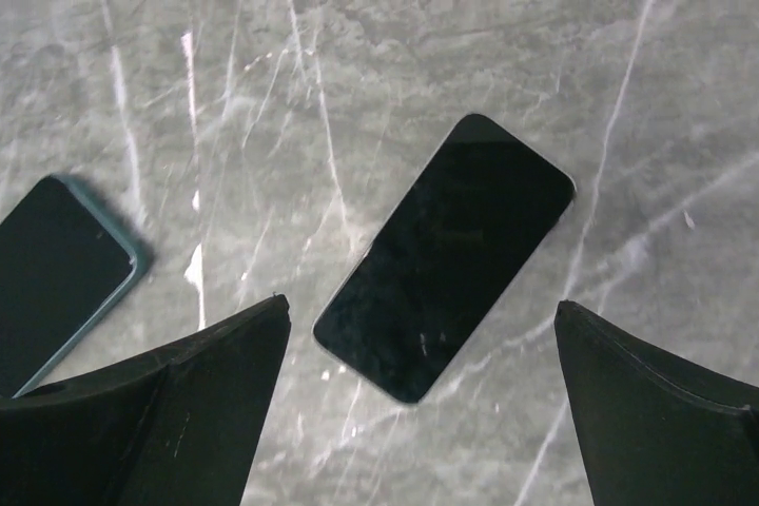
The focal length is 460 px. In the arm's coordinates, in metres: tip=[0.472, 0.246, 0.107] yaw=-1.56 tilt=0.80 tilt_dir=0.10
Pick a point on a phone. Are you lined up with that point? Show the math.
Phone: pixel (445, 253)
Where the gripper would land if lowered vertically: (443, 274)
Offset right in the image ≈ 0.001 m
Offset up in the image ≈ 0.011 m
Image right, in the arm's axes = (cos(yaw), sin(yaw)) = (cos(-1.56), sin(-1.56)) = (0.011, -1.000)
Image up, in the arm's axes = (-sin(yaw), cos(yaw)) = (1.000, 0.011)
Move = offset right × image right + offset up × image up = 0.001 × (0.011, -1.000) + 0.011 × (1.000, 0.011) = (0.011, -0.001) m
Goal = tip + move = (0.472, 0.246) + (0.011, -0.001) = (0.483, 0.245) m
Length of the move = √(0.011² + (-0.001)²) = 0.011 m
Lined up (within 0.02 m)? 0.011 < 0.02, so yes
